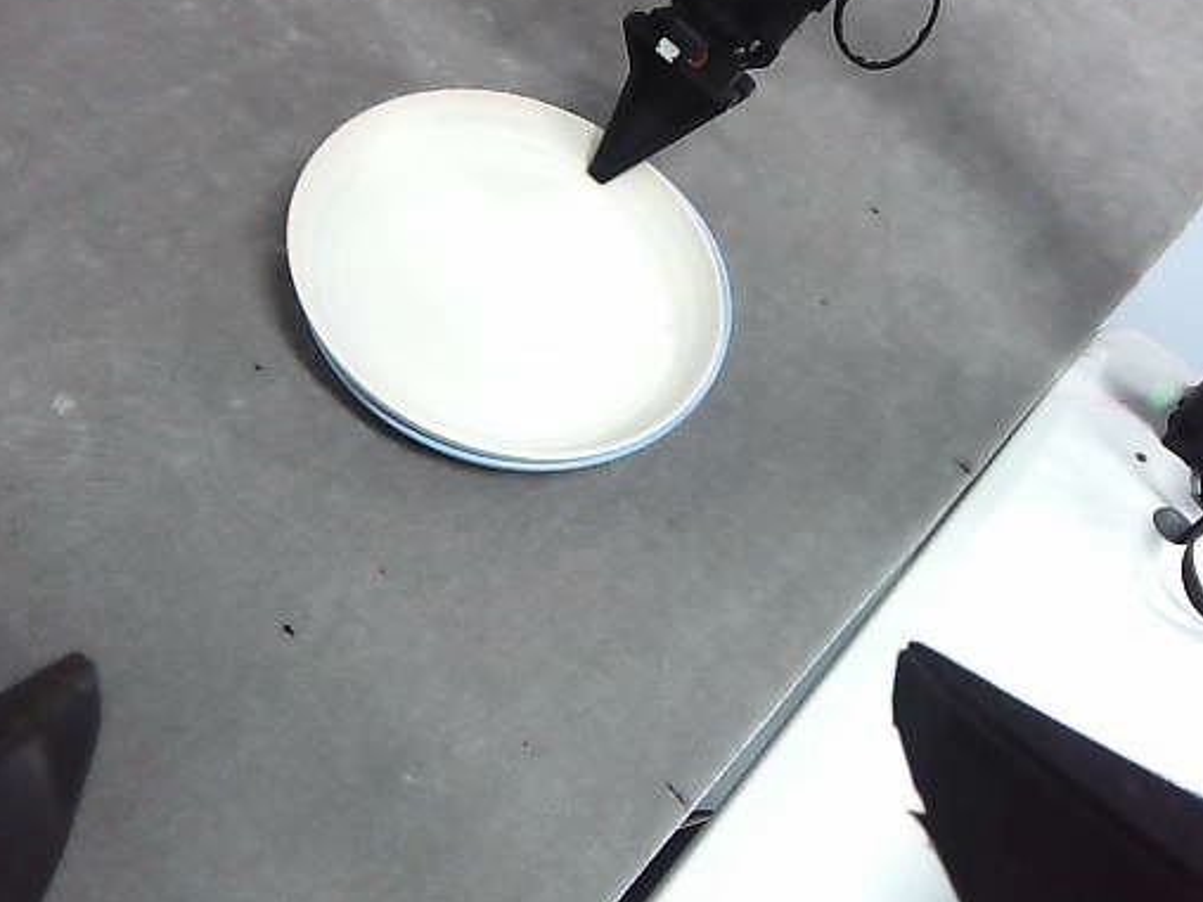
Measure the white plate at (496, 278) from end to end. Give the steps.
Actual size ≈ 21.2 cm
Endpoints: (318, 149), (686, 416)
Apparent size = √((686 − 318)² + (416 − 149)²) = 455 px
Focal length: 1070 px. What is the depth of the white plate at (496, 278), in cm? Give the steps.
Distance = focal length × actual size ÷ apparent size = 1070 × 21.2 ÷ 455 = 49.9 cm
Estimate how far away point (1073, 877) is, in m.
0.089
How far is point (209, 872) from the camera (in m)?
0.364
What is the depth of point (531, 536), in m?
0.452
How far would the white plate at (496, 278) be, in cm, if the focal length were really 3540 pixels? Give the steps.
Distance = focal length × actual size ÷ apparent size = 3540 × 21.2 ÷ 455 = 164.9 cm
